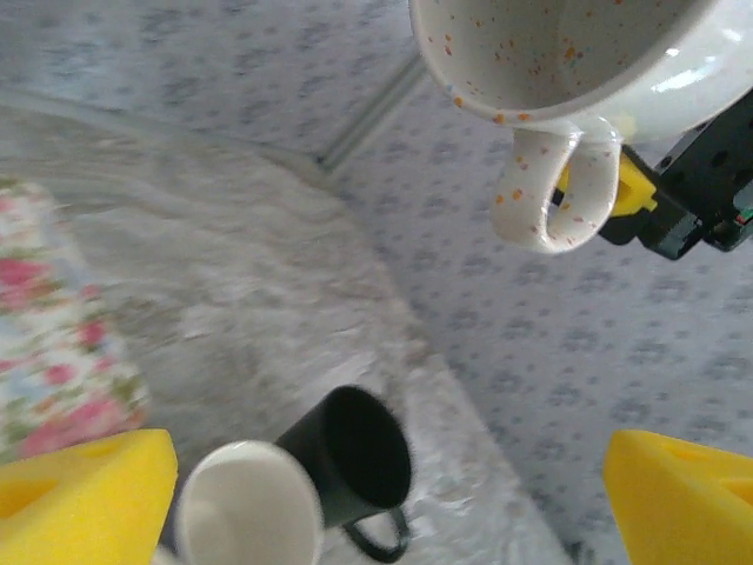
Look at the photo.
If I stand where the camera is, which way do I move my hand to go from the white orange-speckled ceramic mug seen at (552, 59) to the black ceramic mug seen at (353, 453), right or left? left
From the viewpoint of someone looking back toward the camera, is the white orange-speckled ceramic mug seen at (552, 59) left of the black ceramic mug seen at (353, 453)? yes
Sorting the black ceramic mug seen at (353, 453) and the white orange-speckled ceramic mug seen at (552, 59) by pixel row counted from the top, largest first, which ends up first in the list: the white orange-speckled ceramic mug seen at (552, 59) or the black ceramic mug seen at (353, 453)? the black ceramic mug
